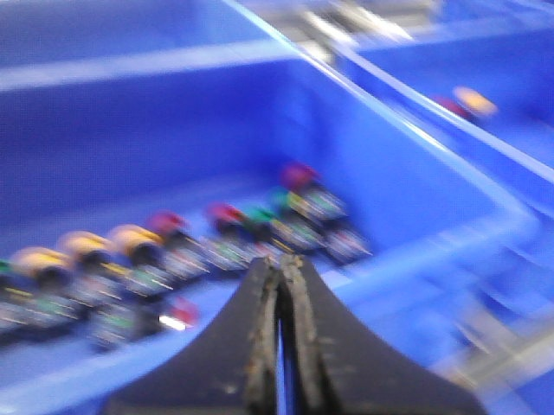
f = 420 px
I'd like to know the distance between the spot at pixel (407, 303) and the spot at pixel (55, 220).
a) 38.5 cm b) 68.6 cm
a)
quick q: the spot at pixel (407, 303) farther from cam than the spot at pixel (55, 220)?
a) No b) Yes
a)
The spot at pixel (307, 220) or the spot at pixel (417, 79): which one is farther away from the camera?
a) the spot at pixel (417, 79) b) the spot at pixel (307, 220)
a)
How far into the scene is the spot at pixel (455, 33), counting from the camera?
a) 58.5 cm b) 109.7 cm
a)
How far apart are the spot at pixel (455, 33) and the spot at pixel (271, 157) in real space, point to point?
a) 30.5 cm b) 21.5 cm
a)
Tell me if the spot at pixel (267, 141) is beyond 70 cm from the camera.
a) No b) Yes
a)
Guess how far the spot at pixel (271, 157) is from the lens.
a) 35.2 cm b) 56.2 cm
b)
